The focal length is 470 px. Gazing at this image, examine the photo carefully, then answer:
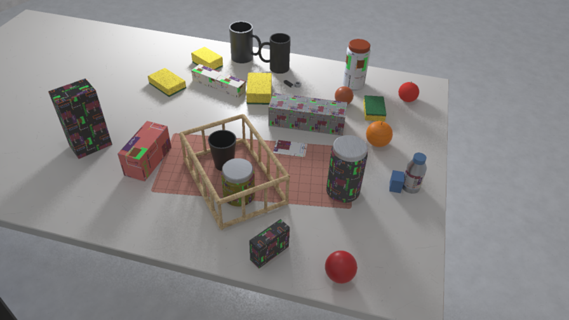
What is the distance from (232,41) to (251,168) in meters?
0.607

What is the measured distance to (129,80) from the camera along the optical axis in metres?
1.479

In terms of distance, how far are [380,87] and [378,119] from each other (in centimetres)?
17.6

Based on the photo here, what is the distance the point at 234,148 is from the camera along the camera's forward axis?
3.825ft

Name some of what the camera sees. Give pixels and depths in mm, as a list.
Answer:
- card [290, 148]: 1270 mm
- ball [341, 266]: 934 mm
- box [307, 113]: 1283 mm
- sponge [259, 88]: 1399 mm

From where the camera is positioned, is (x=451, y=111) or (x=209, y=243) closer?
(x=209, y=243)

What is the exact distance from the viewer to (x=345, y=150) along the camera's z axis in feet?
3.425

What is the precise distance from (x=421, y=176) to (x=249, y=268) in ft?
1.524

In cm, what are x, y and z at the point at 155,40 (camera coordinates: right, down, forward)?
(-45.6, -42.3, 165.8)

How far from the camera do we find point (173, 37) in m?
1.675

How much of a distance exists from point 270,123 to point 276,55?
274 mm

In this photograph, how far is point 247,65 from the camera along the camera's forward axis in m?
1.561

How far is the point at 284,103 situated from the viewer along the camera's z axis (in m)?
1.306

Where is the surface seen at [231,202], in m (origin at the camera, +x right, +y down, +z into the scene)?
(-0.125, 0.099, 1.104)

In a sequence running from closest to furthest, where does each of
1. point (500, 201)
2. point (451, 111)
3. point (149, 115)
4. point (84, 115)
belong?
point (84, 115) → point (149, 115) → point (500, 201) → point (451, 111)

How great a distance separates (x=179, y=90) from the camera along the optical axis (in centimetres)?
143.8

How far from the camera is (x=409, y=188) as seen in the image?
1.155m

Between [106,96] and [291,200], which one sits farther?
[106,96]
